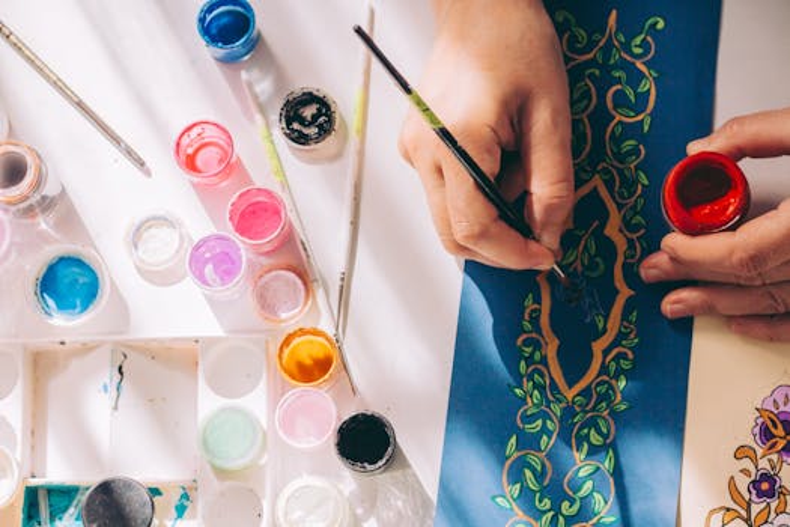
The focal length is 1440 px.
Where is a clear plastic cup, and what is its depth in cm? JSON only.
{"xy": [68, 285], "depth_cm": 73.5}
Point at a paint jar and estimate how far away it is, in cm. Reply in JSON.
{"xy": [704, 194], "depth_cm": 67.7}
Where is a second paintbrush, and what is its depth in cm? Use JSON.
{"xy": [456, 149], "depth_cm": 63.3}
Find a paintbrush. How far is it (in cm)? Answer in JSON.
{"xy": [292, 213], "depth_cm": 72.2}
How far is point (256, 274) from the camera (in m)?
0.730
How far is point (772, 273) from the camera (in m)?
0.665
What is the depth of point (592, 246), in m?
0.705
